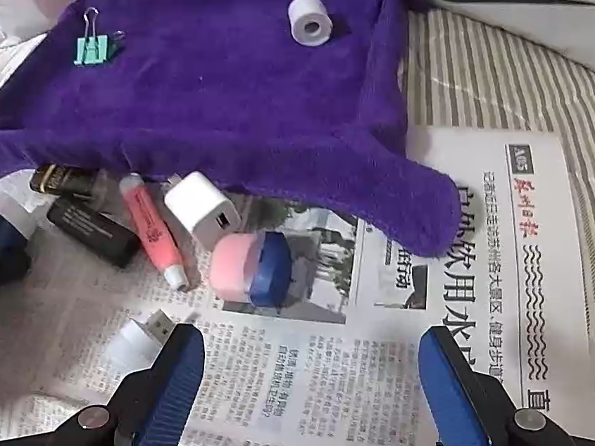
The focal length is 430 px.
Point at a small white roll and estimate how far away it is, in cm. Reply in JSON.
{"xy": [308, 15], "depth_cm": 28.2}
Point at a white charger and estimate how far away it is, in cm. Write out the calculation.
Location: (203, 209)
Edges: (183, 227), (222, 192)
Size in the image = √((222 − 183)² + (227 − 192)²) = 52 px
Actual size ≈ 2.5 cm
Distance from the camera = focal length × actual size ÷ size in the image = 430 × 2.5 ÷ 52 = 20.7 cm
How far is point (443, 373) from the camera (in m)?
0.10
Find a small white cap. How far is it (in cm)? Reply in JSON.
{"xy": [175, 276], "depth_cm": 20.8}
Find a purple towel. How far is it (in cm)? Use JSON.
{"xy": [210, 88], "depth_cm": 29.1}
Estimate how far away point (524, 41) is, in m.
0.29
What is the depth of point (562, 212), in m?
0.20
